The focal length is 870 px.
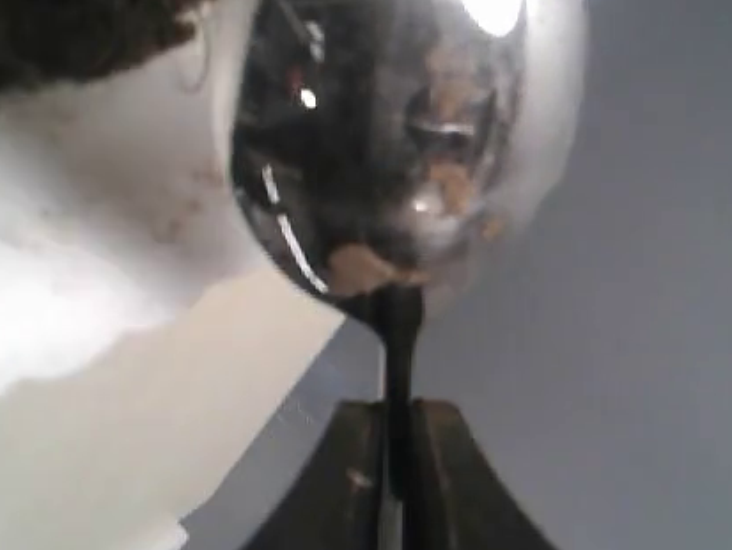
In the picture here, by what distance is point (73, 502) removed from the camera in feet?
1.605

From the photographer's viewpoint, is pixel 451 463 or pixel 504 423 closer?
pixel 451 463

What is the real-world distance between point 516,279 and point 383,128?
2.296ft

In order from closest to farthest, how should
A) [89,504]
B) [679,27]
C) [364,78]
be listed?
[364,78] < [89,504] < [679,27]

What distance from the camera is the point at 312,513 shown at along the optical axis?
0.288 ft

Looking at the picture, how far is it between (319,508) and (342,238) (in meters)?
0.031

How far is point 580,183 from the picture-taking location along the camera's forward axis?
0.742 m

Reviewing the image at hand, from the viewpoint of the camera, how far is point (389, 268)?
4.16 inches

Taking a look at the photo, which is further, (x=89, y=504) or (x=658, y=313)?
(x=658, y=313)

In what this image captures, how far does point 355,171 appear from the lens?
10.0 centimetres

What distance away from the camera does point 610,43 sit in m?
0.711

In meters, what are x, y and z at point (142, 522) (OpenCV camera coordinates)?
(-0.159, 0.176, 0.642)

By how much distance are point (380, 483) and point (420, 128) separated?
0.131 feet

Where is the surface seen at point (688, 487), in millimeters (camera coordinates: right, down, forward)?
(266, 174, 723)

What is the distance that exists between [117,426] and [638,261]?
45.5 cm

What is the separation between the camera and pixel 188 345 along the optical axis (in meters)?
0.430

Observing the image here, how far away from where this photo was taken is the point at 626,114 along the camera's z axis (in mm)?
713

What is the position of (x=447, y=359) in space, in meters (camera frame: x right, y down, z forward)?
(0.078, 0.080, 0.835)

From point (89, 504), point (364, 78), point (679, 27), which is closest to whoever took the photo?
point (364, 78)

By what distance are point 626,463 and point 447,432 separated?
69.3cm

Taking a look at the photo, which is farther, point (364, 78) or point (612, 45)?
point (612, 45)

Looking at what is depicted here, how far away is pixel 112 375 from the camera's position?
1.265ft
